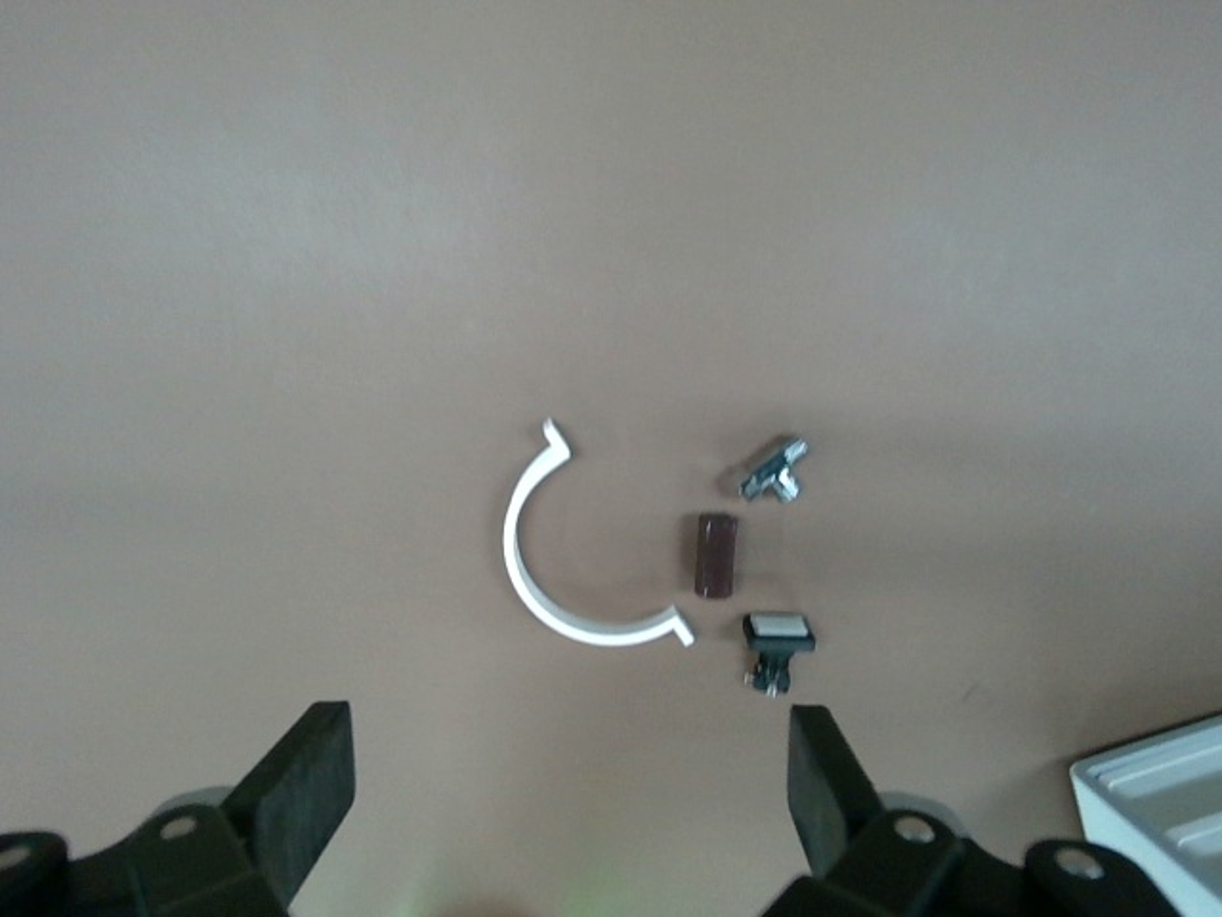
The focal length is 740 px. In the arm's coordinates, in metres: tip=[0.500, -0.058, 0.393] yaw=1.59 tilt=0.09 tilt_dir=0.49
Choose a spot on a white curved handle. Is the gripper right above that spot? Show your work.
White curved handle: pixel (669, 621)
Spot straight below the gripper: (582, 463)
Offset right in the picture ≈ 0.063 m
Offset up in the picture ≈ -0.122 m
Picture right, in the arm's axes = (cos(yaw), sin(yaw)) = (cos(1.59), sin(1.59)) = (-0.019, 1.000)
Picture up, in the arm's axes = (-sin(yaw), cos(yaw)) = (-1.000, -0.019)
Move = offset right × picture right + offset up × picture up = 0.063 × (-0.019, 1.000) + (-0.122) × (-1.000, -0.019) = (0.121, 0.065) m
New position = tip + move = (0.500, -0.058) + (0.121, 0.065) = (0.621, 0.007) m
Distance to move = √(0.121² + 0.065²) = 0.137 m
Lined up (within 0.02 m)? 0.137 ≥ 0.02, so no
